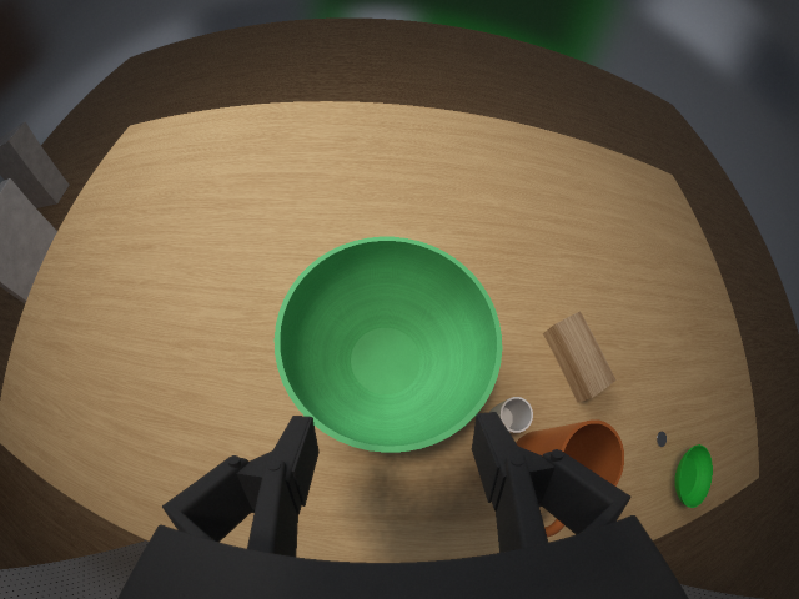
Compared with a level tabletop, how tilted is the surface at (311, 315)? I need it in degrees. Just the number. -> 63
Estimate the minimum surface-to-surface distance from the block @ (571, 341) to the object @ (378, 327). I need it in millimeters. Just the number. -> 101
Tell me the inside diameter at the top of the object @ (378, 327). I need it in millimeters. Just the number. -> 171
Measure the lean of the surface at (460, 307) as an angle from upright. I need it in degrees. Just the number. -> 23
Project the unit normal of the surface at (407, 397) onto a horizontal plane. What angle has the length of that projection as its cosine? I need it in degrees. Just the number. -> 56
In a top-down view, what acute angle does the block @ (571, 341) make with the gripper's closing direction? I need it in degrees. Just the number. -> 69
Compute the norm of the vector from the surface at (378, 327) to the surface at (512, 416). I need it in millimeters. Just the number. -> 168
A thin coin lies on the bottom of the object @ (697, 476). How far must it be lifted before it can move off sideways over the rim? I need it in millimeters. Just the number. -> 20
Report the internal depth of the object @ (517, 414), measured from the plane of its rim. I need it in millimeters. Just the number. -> 39
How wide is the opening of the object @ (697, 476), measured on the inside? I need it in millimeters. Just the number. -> 84
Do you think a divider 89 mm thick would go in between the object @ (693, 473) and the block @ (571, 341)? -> Yes.
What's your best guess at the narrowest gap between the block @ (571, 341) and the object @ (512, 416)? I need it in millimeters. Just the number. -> 79
